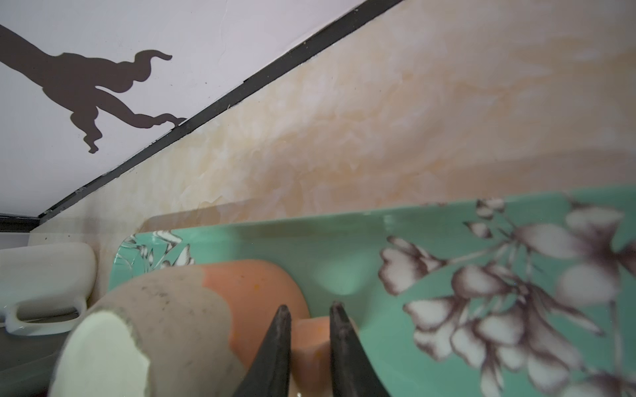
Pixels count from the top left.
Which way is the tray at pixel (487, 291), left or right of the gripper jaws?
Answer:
Right.
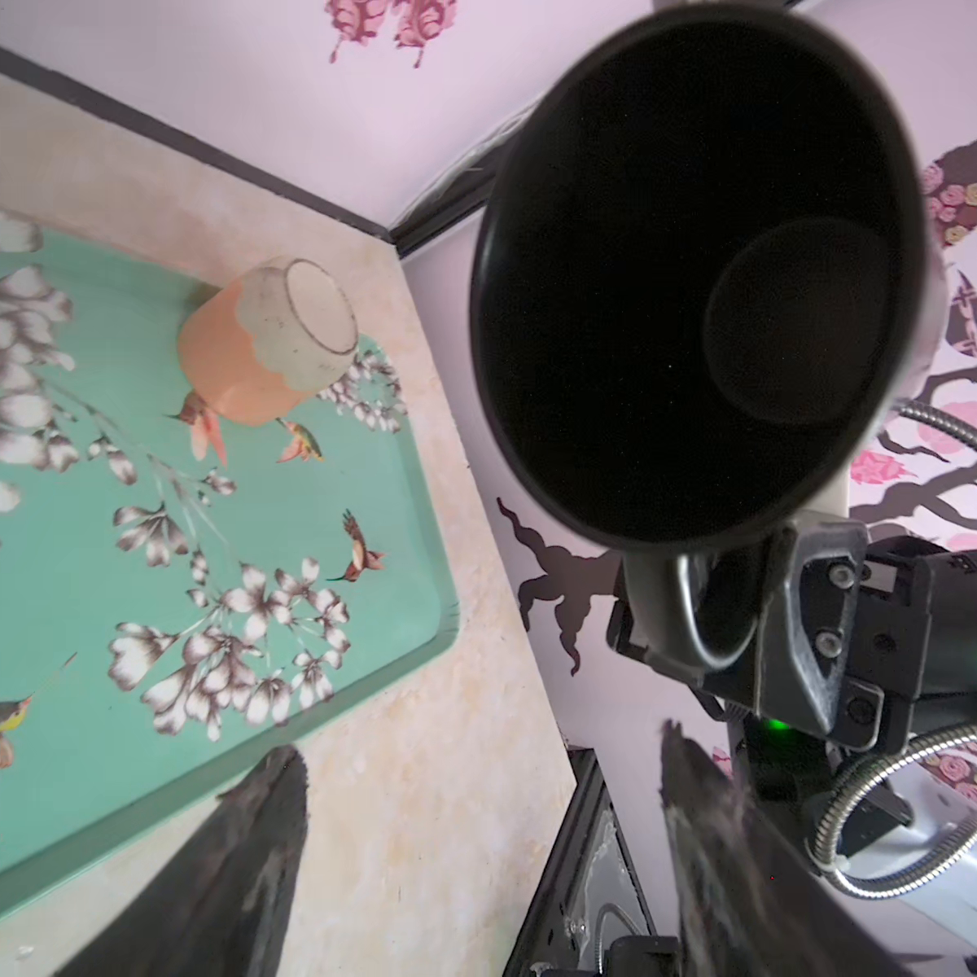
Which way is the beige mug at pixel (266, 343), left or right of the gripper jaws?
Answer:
Left.
